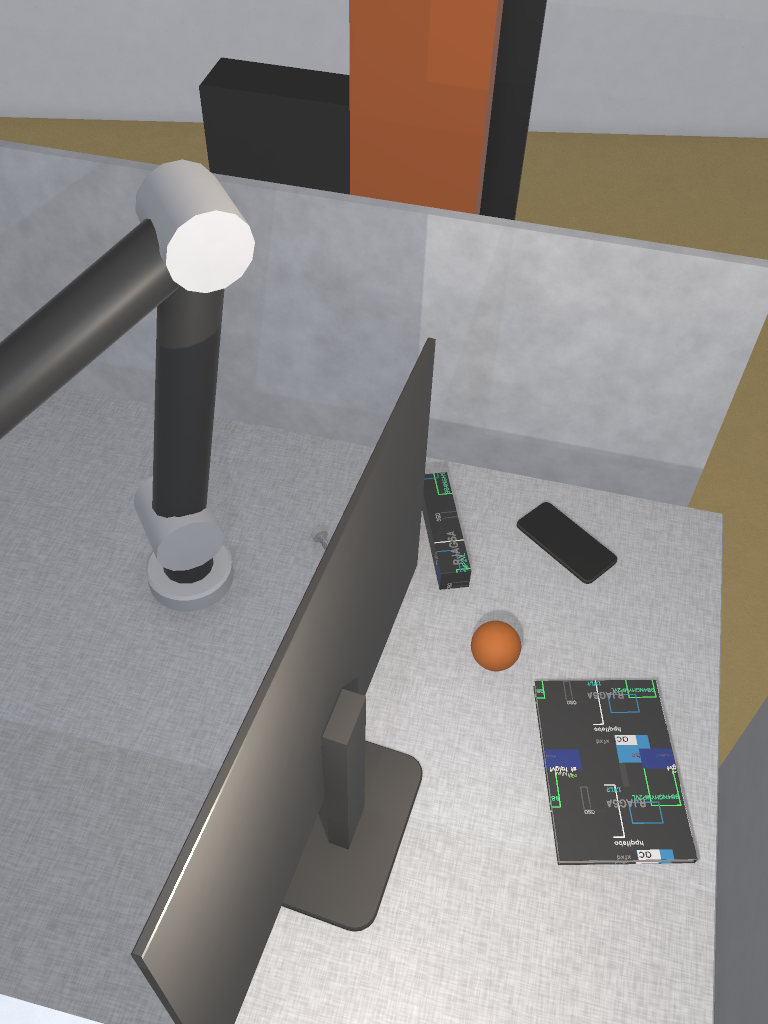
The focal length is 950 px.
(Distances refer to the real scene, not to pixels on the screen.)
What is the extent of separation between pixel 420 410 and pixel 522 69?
5.365 feet

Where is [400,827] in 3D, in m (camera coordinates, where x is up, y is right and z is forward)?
(-0.374, 0.020, 1.131)

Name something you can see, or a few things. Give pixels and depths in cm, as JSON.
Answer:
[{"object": "monitor", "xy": [304, 756], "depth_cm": 86.3}, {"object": "book", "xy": [611, 774], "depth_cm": 117.6}]

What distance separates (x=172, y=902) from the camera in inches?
23.44

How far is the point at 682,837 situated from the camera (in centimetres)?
112.7

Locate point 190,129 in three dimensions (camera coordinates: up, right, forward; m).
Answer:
(1.495, -0.756, 3.731)

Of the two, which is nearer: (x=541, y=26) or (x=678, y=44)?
(x=541, y=26)

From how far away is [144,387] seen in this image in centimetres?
196.6

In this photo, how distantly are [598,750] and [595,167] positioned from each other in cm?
295.4

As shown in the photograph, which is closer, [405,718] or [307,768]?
[307,768]

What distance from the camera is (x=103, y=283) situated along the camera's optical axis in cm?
93.1

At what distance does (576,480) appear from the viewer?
186.9cm

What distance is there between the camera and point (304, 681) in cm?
78.3

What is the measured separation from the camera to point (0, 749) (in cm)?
119.4

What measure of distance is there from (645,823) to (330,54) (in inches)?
127.05

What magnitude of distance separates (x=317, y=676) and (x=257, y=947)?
277 millimetres

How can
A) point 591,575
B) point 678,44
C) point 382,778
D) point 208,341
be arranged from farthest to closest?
point 678,44 > point 591,575 > point 382,778 > point 208,341

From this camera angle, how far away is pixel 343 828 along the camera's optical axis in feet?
3.506
